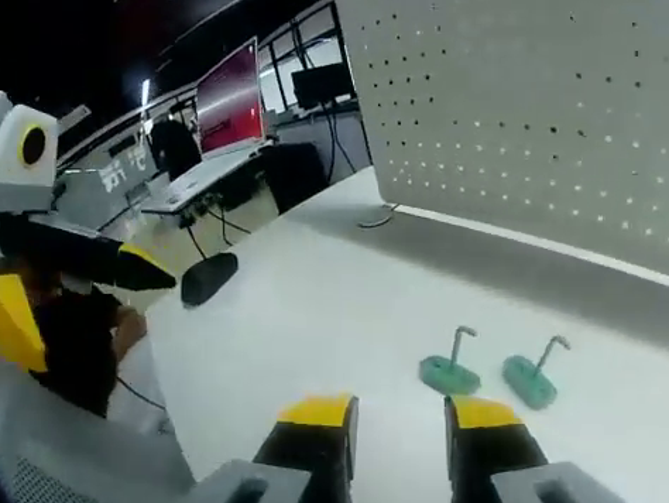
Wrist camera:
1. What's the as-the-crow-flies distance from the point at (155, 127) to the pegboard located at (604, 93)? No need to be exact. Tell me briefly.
Looks like 435 cm.
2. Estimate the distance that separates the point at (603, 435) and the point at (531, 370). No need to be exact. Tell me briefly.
Around 7 cm.
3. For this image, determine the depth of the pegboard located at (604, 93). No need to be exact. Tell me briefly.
Estimated at 13 cm.
